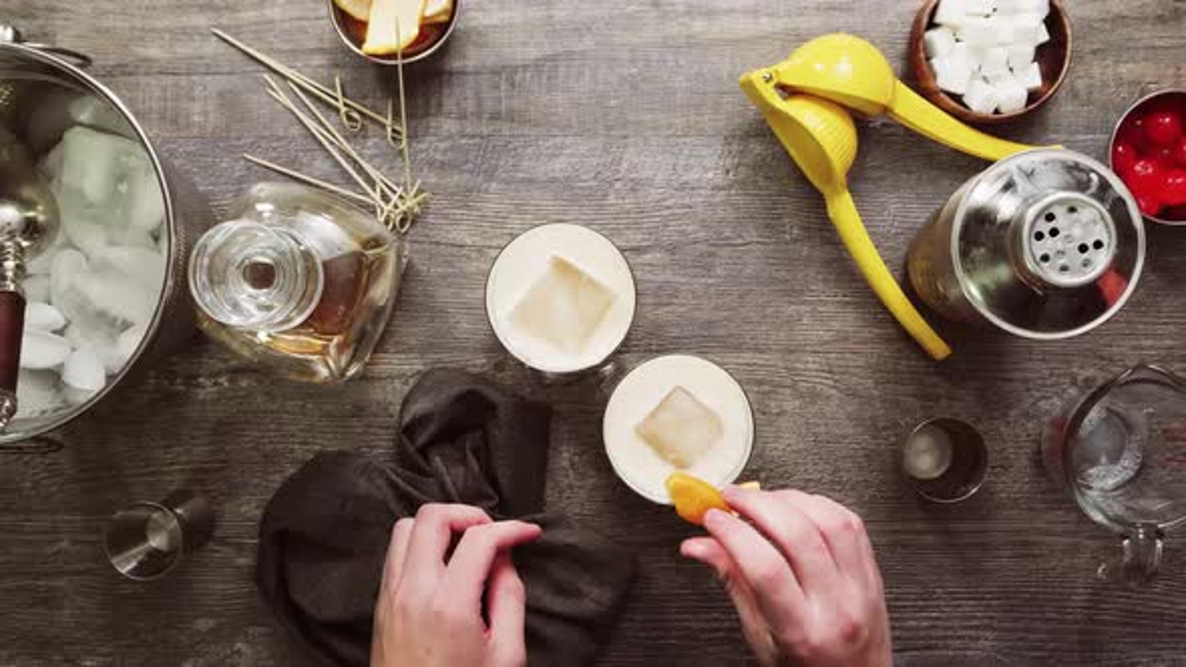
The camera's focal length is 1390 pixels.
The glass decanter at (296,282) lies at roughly 69.4 centimetres from the camera.
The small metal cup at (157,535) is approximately 4.3 centimetres in width.
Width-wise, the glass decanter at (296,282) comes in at 9.6 centimetres.
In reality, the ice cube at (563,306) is 5.3 centimetres wide.
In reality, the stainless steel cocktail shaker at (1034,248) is 9.7 centimetres wide.
